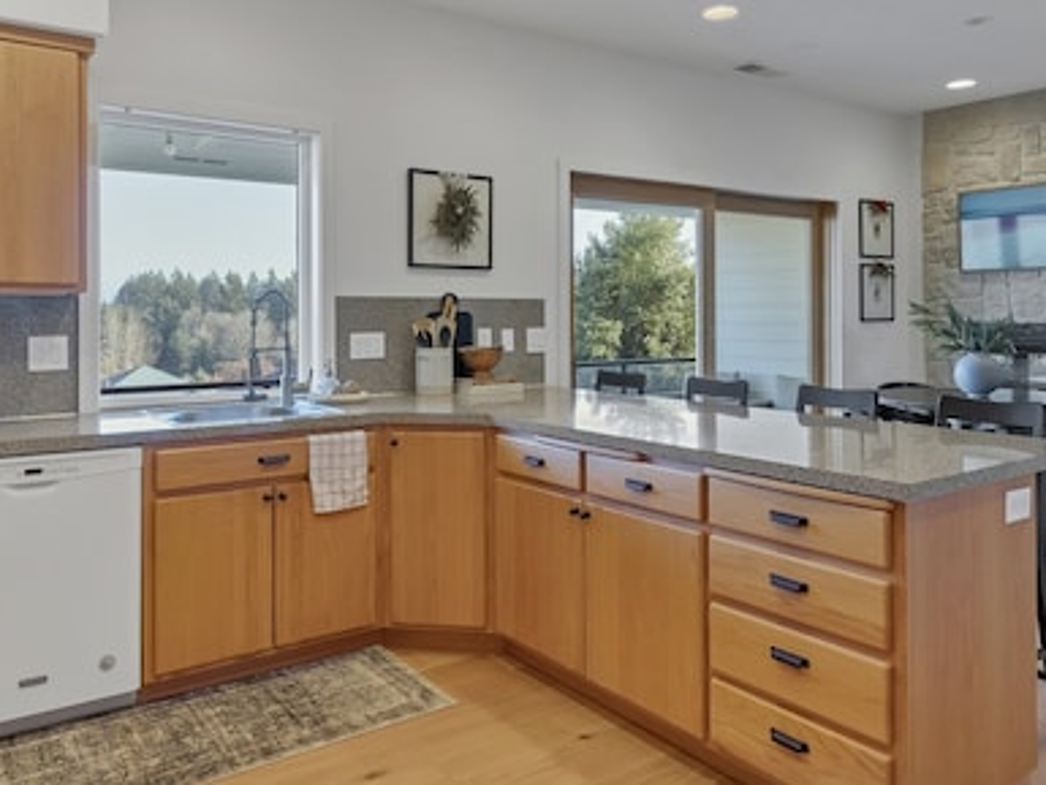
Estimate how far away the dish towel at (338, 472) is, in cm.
318.2
